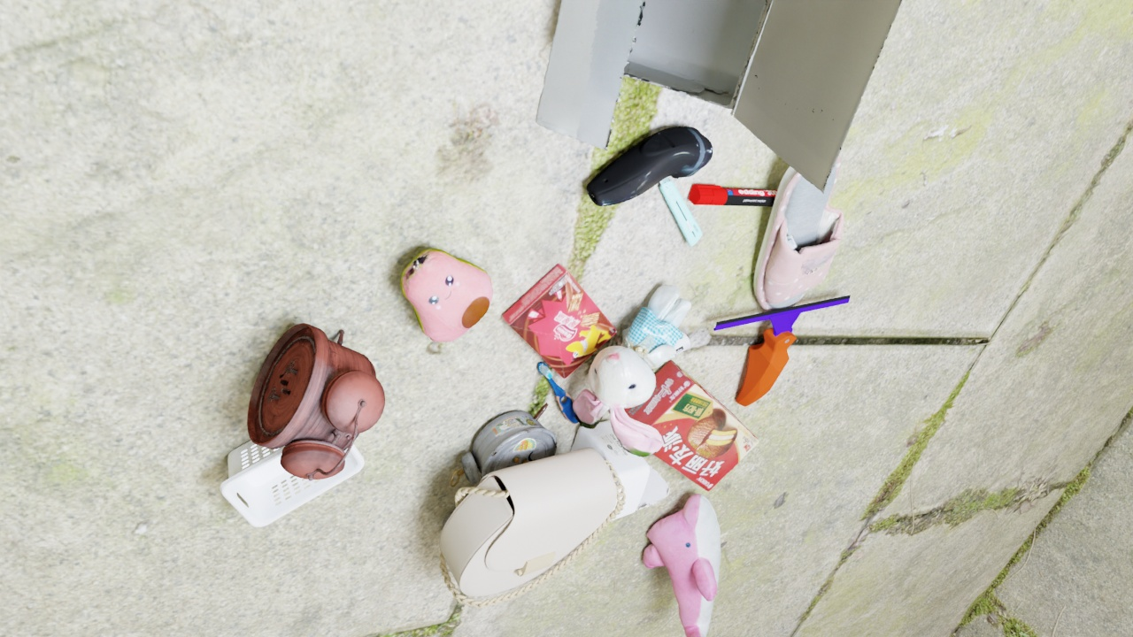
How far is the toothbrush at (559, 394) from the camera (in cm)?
101.8
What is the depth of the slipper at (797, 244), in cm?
103.4
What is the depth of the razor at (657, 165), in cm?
86.0
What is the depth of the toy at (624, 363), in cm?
96.7
